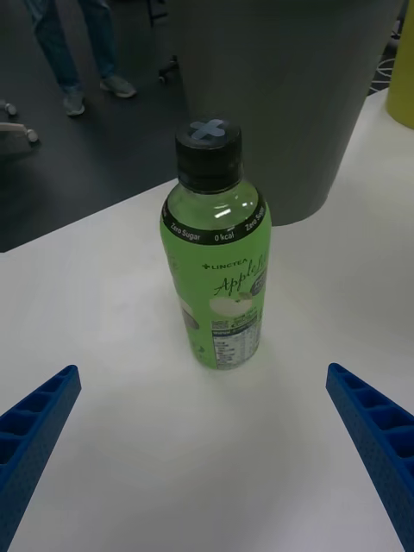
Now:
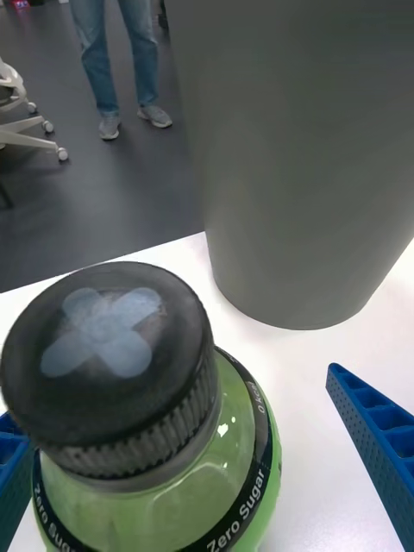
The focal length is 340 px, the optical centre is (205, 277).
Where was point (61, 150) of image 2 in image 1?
[30, 132]
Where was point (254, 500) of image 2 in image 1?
[261, 215]
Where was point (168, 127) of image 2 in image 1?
[133, 96]
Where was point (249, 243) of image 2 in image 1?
hidden
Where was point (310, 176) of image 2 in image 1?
[272, 95]
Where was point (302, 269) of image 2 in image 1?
[275, 170]
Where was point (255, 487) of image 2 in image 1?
[261, 211]
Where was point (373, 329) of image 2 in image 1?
[332, 218]
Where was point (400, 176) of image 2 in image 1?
[328, 88]
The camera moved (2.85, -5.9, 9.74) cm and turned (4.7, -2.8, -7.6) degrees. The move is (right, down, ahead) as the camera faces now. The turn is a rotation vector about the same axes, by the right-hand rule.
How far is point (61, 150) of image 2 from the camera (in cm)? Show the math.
In image 1: (30, 132)
Lens distortion: small
Corrected for the turn = (30, 132) rotated by (-4.7, 2.8, 7.6) degrees = (73, 147)
Shift in x = 73 - 61 = 12 px
Pixels from centre = 73 - 205 = -132 px
Depth = (focal length * move right - pixels from centre * move ahead) / shift = (340 * 2.85 - (-132) * 9.74) / 12 = (969 - (-1285.68)) / 12 = 2254.68 / 12 = 187.9 cm
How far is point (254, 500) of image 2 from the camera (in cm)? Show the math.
In image 1: (261, 215)
Lens distortion: small
Corrected for the turn = (261, 215) rotated by (-4.7, 2.8, 7.6) degrees = (283, 252)
Shift in y = 252 - 500 = -248 px
Pixels from centre = 252 - 277 = -25 px
Depth = (focal length * move down - pixels from centre * move ahead) / shift = (340 * (-5.9) - (-25) * 9.74) / (-248) = (-2006 - (-243.5)) / (-248) = -1762.5 / (-248) = 7.1 cm
